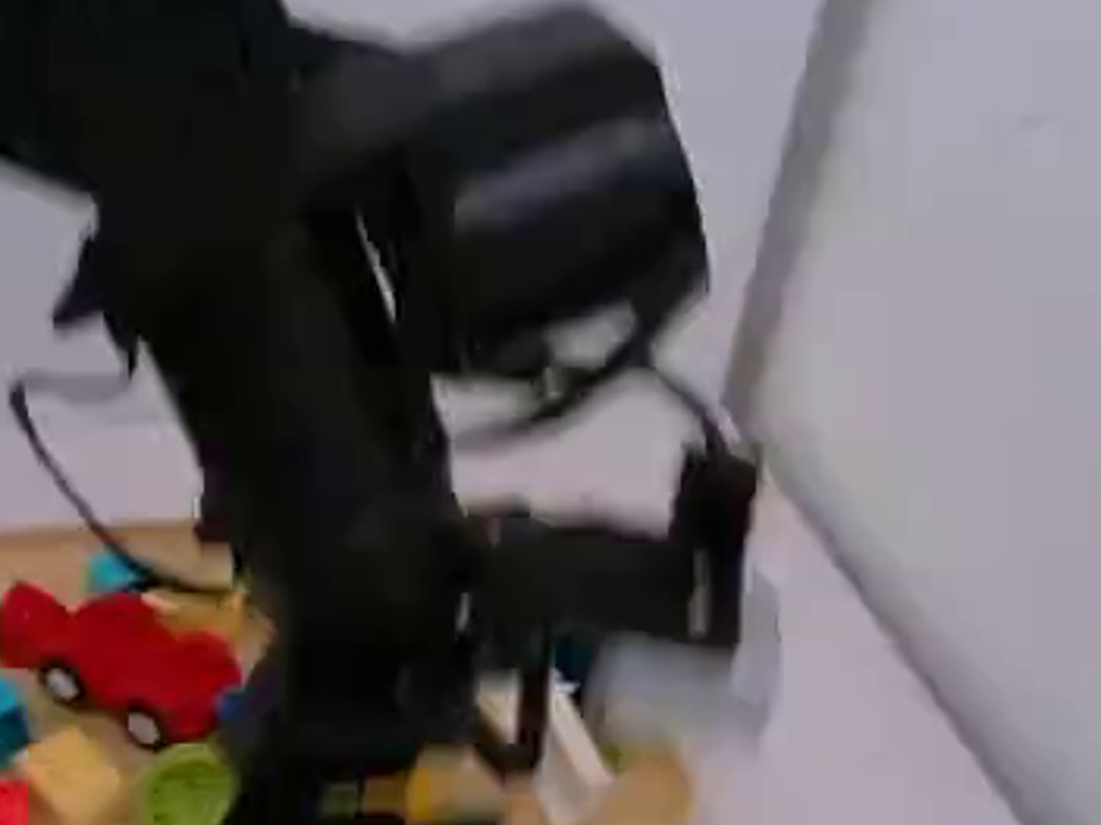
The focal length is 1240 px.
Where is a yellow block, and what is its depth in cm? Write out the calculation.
Pixel: (64, 763)
Edges: (45, 741), (106, 816)
Span in pixels = √((106 - 45)² + (816 - 741)²) = 97 px
Actual span ≈ 4.6 cm
Depth = focal length · actual span / span in pixels = 1240 · 4.6 / 97 = 58.8 cm
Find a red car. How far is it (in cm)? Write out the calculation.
Pixel: (105, 654)
Edges: (83, 707), (141, 600)
Span in pixels = √((141 - 83)² + (707 - 600)²) = 122 px
Actual span ≈ 6.1 cm
Depth = focal length · actual span / span in pixels = 1240 · 6.1 / 122 = 62.0 cm
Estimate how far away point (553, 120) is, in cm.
24.4
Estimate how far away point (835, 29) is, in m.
0.772
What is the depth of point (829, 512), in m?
0.830
